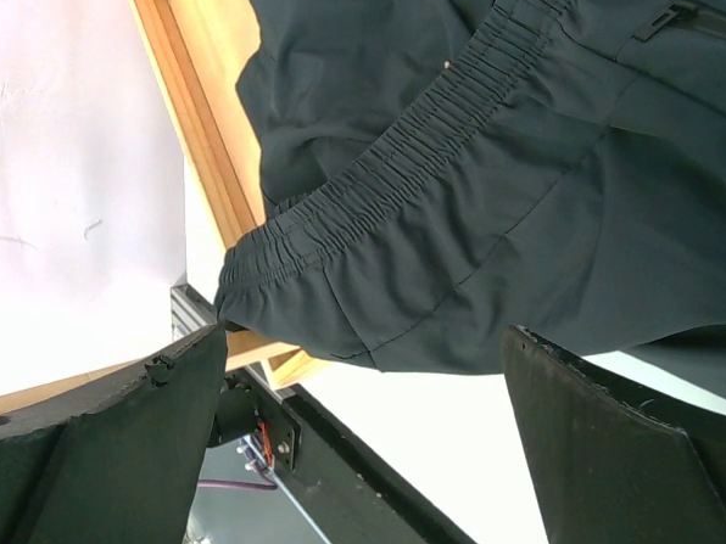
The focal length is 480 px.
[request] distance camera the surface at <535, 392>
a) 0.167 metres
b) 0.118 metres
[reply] b
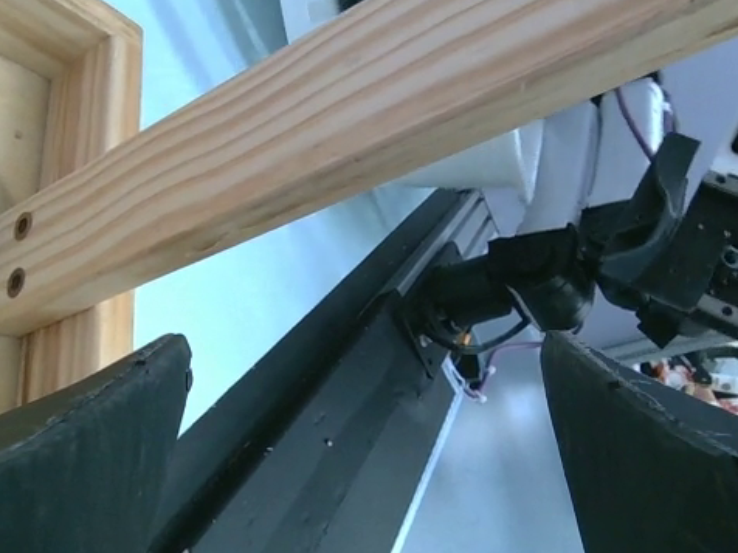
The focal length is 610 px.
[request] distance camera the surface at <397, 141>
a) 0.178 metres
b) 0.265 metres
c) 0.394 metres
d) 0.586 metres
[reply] a
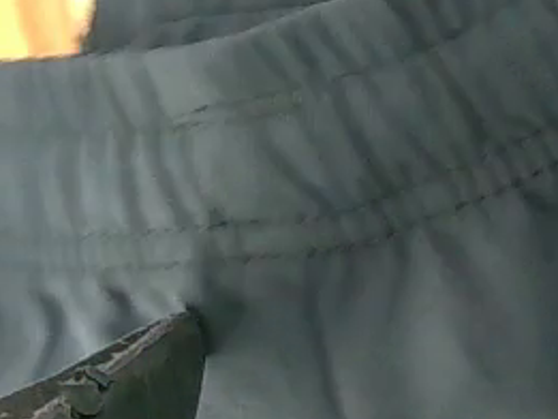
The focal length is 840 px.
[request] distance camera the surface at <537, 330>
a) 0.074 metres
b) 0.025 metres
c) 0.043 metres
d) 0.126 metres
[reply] d
